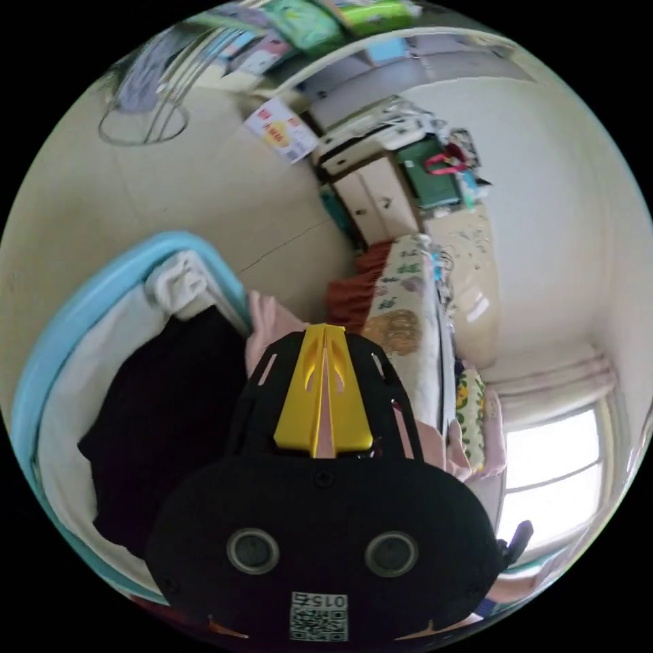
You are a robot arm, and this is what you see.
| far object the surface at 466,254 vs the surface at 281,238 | The surface at 466,254 |
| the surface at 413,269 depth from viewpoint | 65.7 cm |
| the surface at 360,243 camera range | 117.2 cm |
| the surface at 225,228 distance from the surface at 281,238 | 23.9 cm |
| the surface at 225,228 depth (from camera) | 47.8 cm |
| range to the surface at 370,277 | 70.2 cm |
